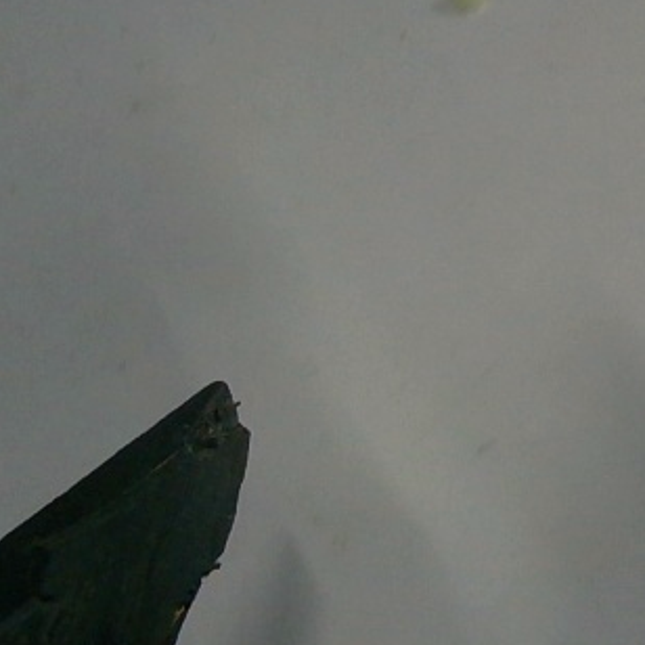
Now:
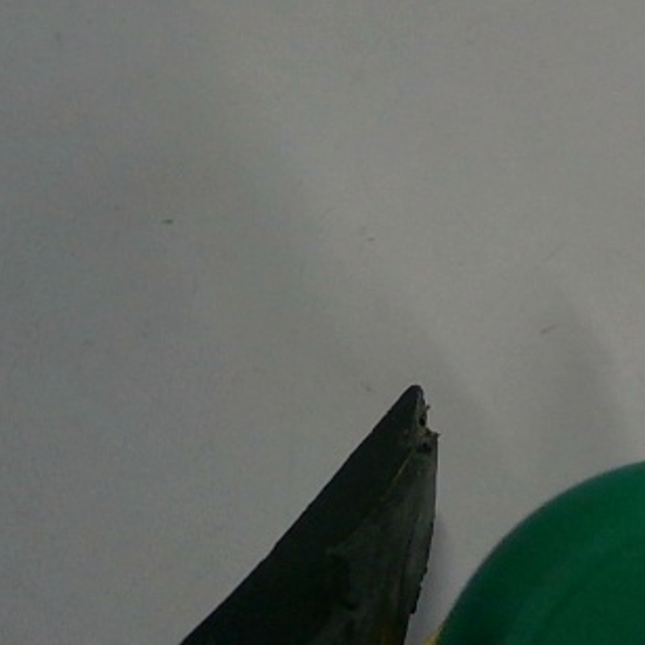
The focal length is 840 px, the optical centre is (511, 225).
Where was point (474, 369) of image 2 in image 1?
[416, 497]
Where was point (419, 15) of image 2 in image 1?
[356, 142]
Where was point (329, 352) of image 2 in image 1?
[277, 491]
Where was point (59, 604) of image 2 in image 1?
out of view
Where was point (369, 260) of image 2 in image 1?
[313, 395]
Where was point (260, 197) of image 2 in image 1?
[207, 339]
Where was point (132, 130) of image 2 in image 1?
[83, 281]
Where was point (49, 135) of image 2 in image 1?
[3, 291]
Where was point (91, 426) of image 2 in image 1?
hidden
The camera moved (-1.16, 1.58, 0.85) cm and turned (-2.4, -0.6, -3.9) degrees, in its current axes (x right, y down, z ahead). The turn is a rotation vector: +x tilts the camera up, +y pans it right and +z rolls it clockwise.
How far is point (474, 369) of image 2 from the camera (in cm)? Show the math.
Same point in image 1: (416, 497)
Lens distortion: small
Without the rotation = (416, 497) rotated by (2.4, 0.6, 3.9) degrees = (409, 452)
Parallax in y = 452 - 369 = 83 px
Pixels from centre = 452 - 225 = 227 px
Depth = (focal length · move down - pixels from centre · move ahead) / parallax = (840 · 1.58 - 227 · 0.85) / 83 = (1327.2 - 192.95) / 83 = 1134.25 / 83 = 13.7 cm
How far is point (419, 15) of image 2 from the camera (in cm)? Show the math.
Same point in image 1: (356, 142)
Lens distortion: small
Without the rotation = (356, 142) rotated by (2.4, 0.6, 3.9) degrees = (371, 96)
Parallax in y = 96 - 15 = 81 px
Pixels from centre = 96 - 225 = -129 px
Depth = (focal length · move down - pixels from centre · move ahead) / parallax = (840 · 1.58 - (-129) · 0.85) / 81 = (1327.2 - (-109.65)) / 81 = 1436.85 / 81 = 17.7 cm
